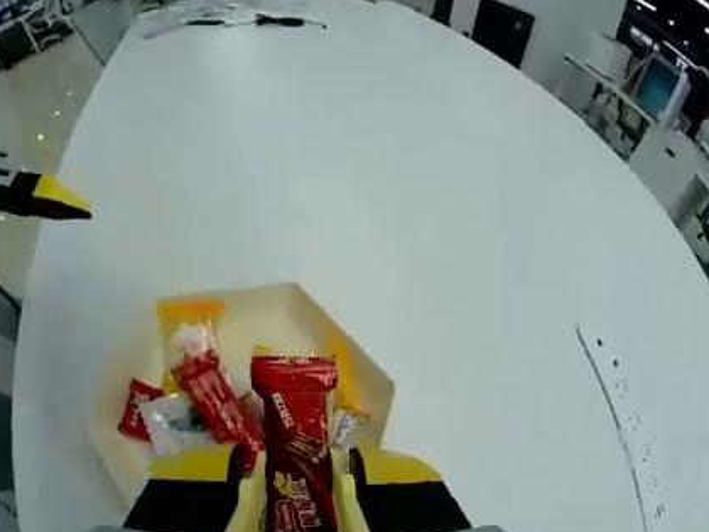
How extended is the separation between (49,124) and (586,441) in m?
3.332

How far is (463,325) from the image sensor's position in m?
0.325

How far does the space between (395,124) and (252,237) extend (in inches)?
12.53

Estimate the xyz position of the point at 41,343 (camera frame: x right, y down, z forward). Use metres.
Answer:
(-0.286, 0.068, 0.230)

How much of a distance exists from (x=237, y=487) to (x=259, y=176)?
0.376 m

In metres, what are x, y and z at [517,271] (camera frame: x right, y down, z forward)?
(0.189, 0.003, 0.382)

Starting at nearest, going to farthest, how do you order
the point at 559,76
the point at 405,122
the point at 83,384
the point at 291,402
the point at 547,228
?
the point at 291,402 < the point at 83,384 < the point at 547,228 < the point at 405,122 < the point at 559,76

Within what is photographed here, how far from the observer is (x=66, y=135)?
1811 mm

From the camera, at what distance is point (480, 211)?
17.00 inches

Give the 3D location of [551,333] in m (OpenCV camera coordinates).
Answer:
(0.214, 0.067, 0.338)

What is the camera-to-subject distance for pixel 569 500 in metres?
0.230

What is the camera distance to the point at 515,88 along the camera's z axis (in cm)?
80.8

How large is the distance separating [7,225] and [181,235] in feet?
6.636

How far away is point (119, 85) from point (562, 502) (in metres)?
0.935

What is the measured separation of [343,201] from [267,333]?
18.3cm

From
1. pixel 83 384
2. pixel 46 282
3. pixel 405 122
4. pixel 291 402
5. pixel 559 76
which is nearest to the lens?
pixel 291 402

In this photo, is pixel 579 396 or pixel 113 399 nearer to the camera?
pixel 113 399

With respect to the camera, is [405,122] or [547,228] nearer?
[547,228]

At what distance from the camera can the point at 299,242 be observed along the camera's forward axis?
0.351 meters

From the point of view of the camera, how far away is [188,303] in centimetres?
25.7

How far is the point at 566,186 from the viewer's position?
533mm

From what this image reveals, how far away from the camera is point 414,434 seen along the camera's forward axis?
254 millimetres
